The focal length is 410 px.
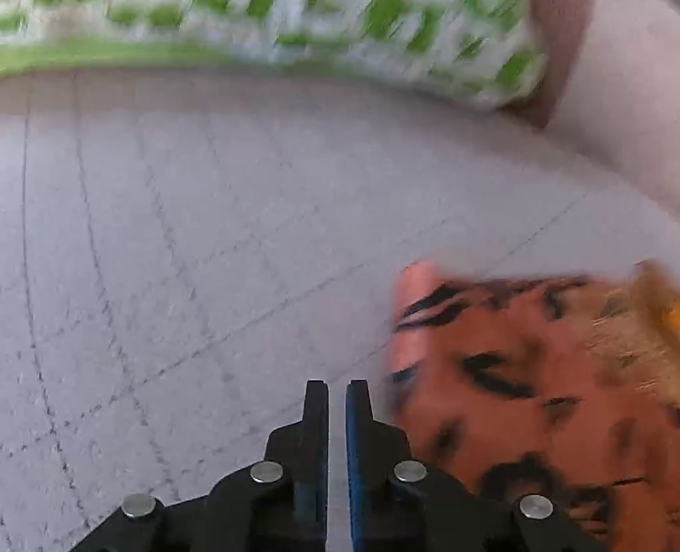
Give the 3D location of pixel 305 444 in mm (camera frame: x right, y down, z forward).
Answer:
(-8, 39, 89)

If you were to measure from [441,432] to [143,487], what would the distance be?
4.24 inches

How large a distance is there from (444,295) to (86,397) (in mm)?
152

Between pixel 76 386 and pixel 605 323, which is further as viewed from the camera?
pixel 605 323

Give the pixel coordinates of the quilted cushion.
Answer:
[69,295]

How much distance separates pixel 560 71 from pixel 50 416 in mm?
483

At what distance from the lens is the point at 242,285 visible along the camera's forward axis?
0.173 metres

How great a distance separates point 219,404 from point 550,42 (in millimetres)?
428

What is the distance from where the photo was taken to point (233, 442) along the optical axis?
137 millimetres

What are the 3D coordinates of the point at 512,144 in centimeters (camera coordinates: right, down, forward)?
(13.6, -10.4, 29.2)

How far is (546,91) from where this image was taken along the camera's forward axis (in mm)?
356

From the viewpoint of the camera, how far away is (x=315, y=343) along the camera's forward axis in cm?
16.6

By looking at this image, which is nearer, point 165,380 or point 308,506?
point 308,506

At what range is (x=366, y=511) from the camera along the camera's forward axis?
7.0 centimetres

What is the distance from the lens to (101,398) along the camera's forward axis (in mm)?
133

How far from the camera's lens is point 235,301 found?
168 millimetres

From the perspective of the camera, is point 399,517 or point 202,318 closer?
point 399,517

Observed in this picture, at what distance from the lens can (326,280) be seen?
0.184m
